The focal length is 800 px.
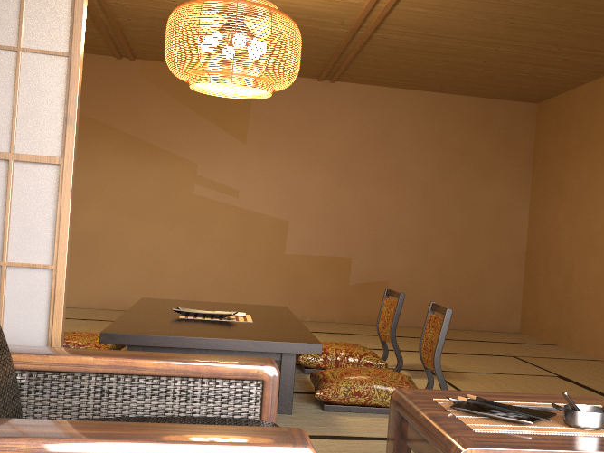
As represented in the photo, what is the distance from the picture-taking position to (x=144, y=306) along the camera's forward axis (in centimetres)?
499

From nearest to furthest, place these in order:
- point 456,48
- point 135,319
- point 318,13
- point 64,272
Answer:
point 64,272 < point 135,319 < point 318,13 < point 456,48

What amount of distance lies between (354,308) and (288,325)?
13.1ft

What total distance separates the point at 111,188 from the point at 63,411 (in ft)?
21.2

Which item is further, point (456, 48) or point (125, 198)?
point (125, 198)

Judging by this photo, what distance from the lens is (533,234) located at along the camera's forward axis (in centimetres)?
840

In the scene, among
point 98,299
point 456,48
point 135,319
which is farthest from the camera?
point 98,299

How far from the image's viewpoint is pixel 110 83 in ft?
26.7

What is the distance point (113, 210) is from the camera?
320 inches

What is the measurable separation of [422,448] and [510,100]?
7.46 m

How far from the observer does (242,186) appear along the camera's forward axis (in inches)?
325

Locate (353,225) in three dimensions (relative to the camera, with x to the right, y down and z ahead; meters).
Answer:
(0.54, -0.01, 8.37)

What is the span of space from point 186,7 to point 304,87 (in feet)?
12.6

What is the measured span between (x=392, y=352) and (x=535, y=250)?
2.74 m

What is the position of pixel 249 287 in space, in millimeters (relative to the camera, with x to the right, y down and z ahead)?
(-538, 622, 8248)

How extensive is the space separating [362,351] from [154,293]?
3.58m

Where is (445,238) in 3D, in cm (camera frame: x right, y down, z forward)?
(153, 12, 846)

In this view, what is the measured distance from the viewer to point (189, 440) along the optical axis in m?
1.16

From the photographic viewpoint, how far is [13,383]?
5.82ft

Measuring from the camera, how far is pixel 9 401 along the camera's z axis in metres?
1.72

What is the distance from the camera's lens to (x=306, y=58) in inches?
293

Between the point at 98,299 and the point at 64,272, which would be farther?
the point at 98,299

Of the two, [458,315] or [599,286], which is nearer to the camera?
[599,286]
